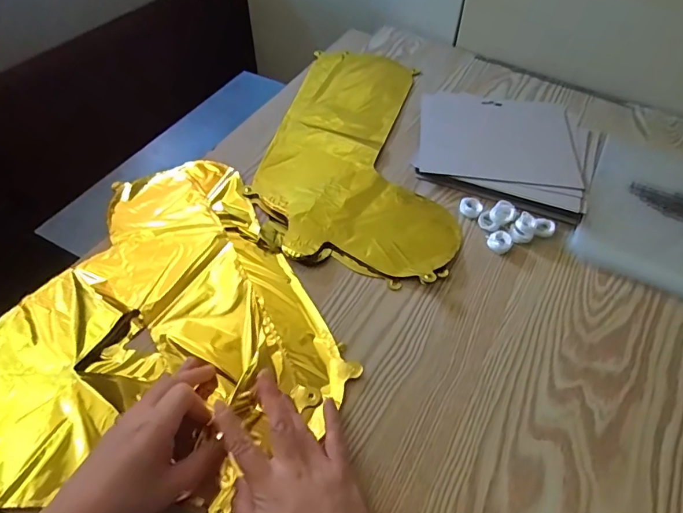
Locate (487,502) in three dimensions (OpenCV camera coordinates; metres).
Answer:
(0.110, 0.184, 0.344)

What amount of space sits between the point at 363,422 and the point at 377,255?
175mm

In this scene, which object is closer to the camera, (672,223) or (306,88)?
(672,223)

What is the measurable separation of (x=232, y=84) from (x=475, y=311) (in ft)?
1.73

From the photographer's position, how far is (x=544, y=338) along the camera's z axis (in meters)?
0.43

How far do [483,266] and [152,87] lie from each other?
3.371 ft

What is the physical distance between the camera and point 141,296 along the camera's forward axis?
446 millimetres

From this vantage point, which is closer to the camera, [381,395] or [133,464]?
[133,464]

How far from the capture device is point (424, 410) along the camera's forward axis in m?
0.39

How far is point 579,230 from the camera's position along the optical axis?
51.6cm

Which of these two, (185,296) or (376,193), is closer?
(185,296)

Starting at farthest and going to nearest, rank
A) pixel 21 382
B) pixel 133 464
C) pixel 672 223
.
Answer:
pixel 672 223, pixel 21 382, pixel 133 464

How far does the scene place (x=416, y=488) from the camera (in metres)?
0.35

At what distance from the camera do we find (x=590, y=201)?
1.765 ft

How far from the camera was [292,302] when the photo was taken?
0.45 metres

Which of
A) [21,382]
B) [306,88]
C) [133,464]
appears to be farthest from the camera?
[306,88]

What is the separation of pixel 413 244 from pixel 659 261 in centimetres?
26.4

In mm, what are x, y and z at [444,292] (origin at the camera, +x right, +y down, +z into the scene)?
(104, 36, 463)

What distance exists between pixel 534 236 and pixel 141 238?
42.6 cm

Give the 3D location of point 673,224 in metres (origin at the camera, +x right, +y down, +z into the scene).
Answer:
(0.377, -0.036, 0.521)

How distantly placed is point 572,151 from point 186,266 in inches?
19.25

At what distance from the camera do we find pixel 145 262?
0.47 m

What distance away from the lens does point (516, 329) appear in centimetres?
43.7
